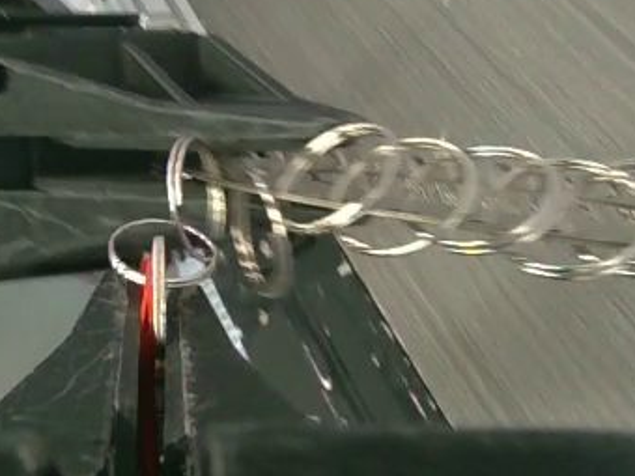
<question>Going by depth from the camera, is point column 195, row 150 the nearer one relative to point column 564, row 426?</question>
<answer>yep</answer>
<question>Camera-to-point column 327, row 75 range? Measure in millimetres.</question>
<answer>660 millimeters</answer>
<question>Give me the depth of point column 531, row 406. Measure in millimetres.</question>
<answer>512 millimeters</answer>
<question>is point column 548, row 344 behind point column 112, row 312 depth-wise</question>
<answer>yep</answer>
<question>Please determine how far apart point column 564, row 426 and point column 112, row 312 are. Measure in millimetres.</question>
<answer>430 millimeters</answer>
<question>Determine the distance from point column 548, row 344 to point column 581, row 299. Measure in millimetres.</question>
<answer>33 millimeters</answer>
